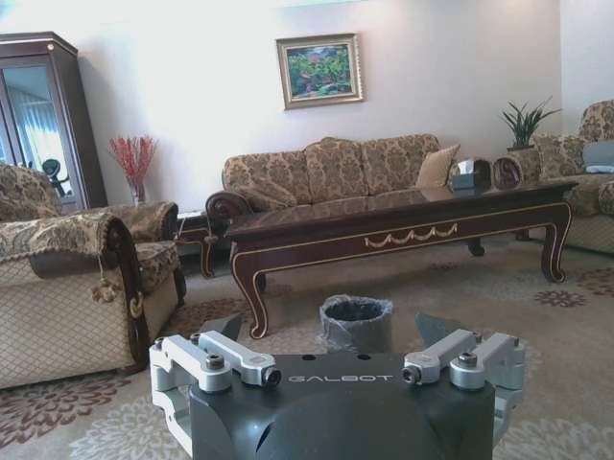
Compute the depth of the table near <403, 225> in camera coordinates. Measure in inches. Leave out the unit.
68.6

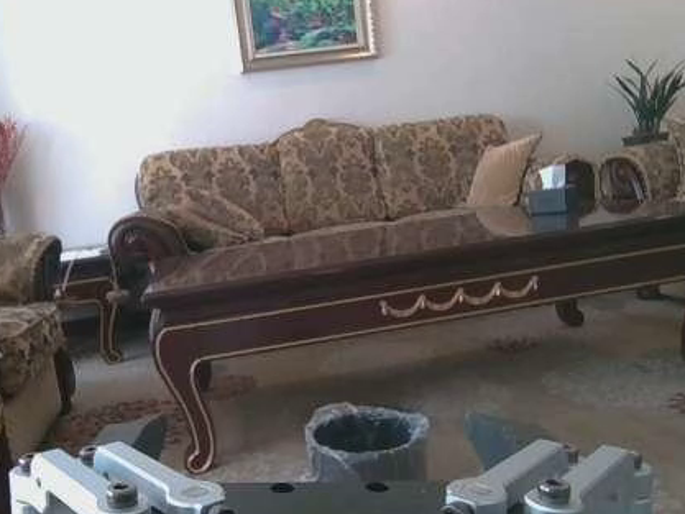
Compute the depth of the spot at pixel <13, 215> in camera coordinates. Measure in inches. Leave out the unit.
136.7

